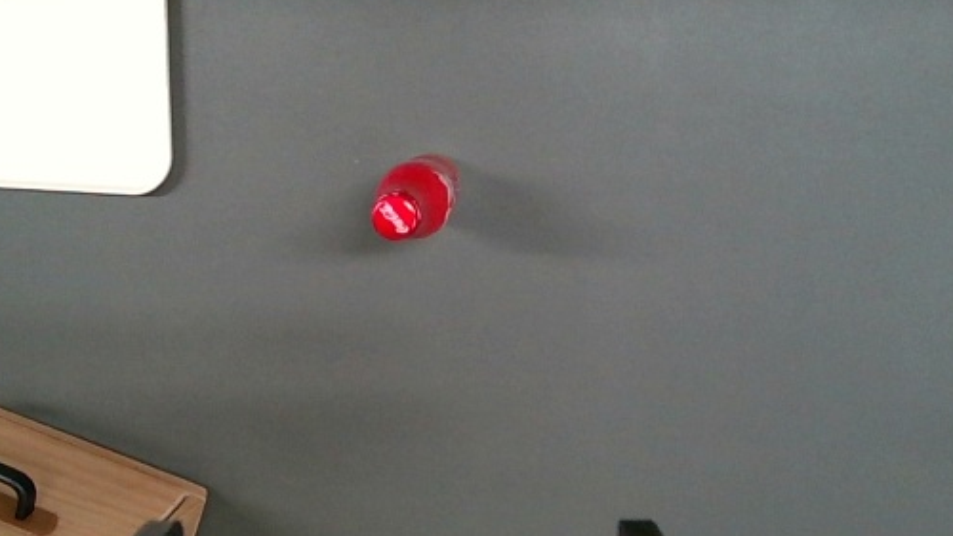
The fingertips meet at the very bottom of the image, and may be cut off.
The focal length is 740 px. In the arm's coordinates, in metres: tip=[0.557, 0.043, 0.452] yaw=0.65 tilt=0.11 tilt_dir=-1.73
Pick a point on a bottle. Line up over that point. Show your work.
Bottle: at (416, 195)
Going straight down, the gripper lands at: (475, 231)
Error right in the picture ~ -0.028 m
Error up in the picture ~ 0.045 m
Picture right, in the arm's axes = (cos(yaw), sin(yaw)) = (cos(0.65), sin(0.65)) = (0.796, 0.605)
Picture up, in the arm's axes = (-sin(yaw), cos(yaw)) = (-0.605, 0.796)
Move = error right * picture right + error up * picture up = -0.028 * (0.796, 0.605) + 0.045 * (-0.605, 0.796) = (-0.050, 0.019) m
Goal = tip + move = (0.557, 0.043) + (-0.050, 0.019) = (0.507, 0.062) m
Distance to move = sqrt((-0.050)**2 + 0.019**2) = 0.053 m
Lined up to begin with (within 0.02 m)? 0.053 >= 0.02, so no
